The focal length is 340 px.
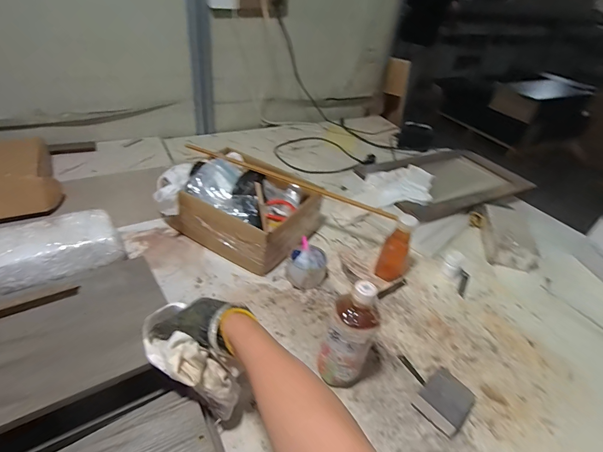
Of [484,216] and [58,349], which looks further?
[484,216]

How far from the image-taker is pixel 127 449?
362mm

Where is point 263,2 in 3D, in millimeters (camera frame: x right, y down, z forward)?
(-116, -679, 1065)

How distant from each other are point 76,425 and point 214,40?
116.2 centimetres

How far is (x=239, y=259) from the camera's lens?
0.825m

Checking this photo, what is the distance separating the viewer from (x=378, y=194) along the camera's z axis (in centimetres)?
102.9

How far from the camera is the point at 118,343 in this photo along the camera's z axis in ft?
1.542

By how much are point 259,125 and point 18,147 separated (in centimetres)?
82.7

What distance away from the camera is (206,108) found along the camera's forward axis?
132.6 cm

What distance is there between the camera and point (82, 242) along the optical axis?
0.646 metres

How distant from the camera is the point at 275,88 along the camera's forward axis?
1.387 m

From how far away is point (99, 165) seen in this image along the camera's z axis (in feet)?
3.706

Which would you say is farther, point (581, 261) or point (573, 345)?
point (581, 261)

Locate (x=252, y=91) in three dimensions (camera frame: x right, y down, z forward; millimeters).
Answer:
(-194, -530, 1370)

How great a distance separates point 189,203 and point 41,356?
1.269 ft

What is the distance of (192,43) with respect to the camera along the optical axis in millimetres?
1149

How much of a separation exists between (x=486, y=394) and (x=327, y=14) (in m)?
1.300

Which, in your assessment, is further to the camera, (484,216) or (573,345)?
(484,216)

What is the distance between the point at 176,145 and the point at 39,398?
104.3 cm

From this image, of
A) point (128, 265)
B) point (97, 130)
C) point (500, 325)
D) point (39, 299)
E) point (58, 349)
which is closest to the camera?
point (58, 349)

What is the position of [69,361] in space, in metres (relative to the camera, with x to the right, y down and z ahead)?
(-0.312, 0.183, 0.444)

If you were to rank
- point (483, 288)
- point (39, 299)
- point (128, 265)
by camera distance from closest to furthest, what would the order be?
point (39, 299), point (128, 265), point (483, 288)

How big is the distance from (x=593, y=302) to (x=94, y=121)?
1583 mm
